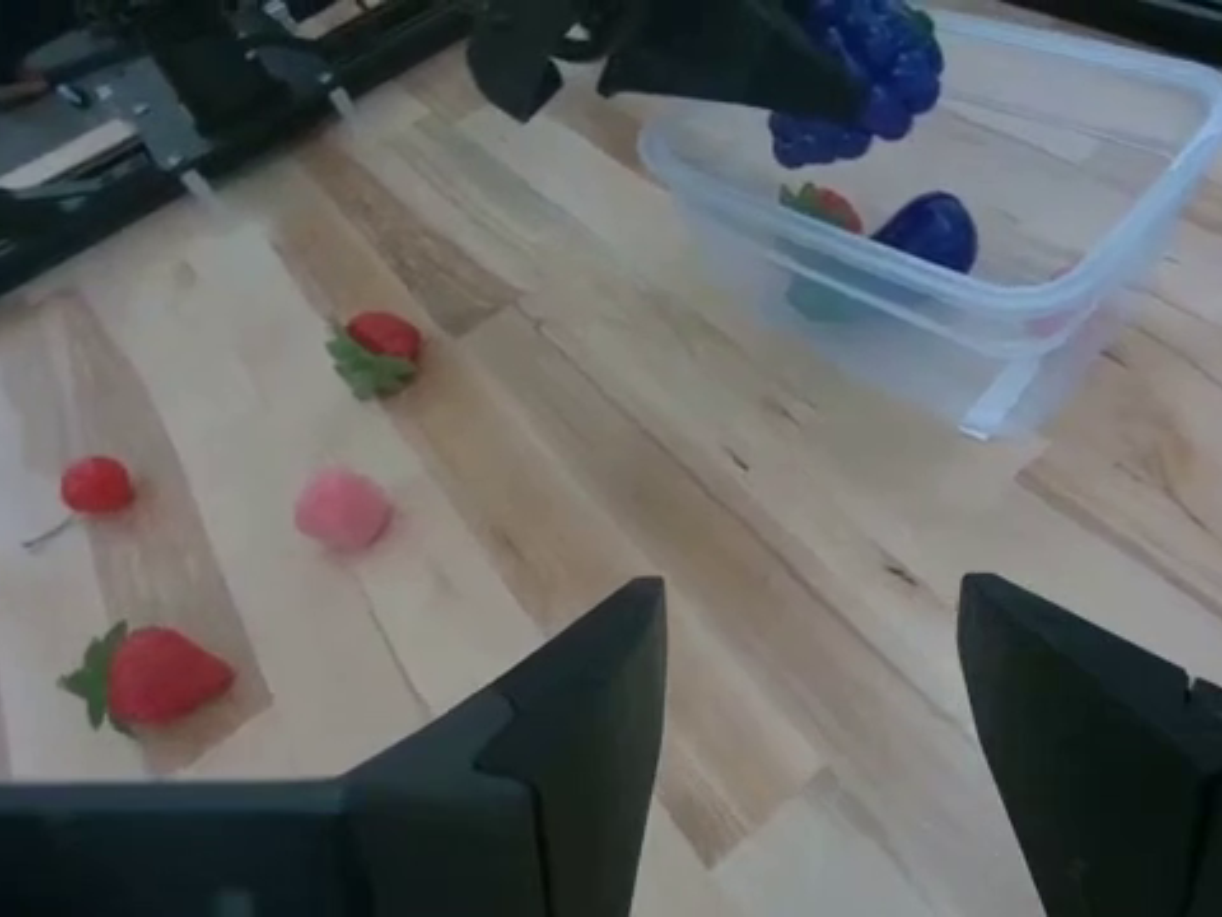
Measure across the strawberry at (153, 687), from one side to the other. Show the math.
Real size ≈ 3.9 cm
Opposite edges: (107, 633), (180, 718)
Apparent size = sqrt((180 - 107)^2 + (718 - 633)^2) = 112 px
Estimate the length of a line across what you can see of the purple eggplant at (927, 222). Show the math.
Real size ≈ 3.2 cm
Opposite edges: (896, 211), (977, 241)
Apparent size = sqrt((977 - 896)^2 + (241 - 211)^2) = 86 px
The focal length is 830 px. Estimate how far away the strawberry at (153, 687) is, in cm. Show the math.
Distance from the camera = focal length * real size / apparent size = 830 * 3.9 / 112 = 28.9 cm
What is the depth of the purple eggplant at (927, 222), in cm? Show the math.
Distance from the camera = focal length * real size / apparent size = 830 * 3.2 / 86 = 30.9 cm
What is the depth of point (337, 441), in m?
0.365
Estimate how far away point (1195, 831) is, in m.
0.059
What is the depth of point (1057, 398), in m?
0.299
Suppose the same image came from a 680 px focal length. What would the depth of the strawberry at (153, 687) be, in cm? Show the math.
Distance from the camera = focal length * real size / apparent size = 680 * 3.9 / 112 = 23.7 cm
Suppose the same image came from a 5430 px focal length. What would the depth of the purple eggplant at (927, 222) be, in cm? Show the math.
Distance from the camera = focal length * real size / apparent size = 5430 * 3.2 / 86 = 202.0 cm
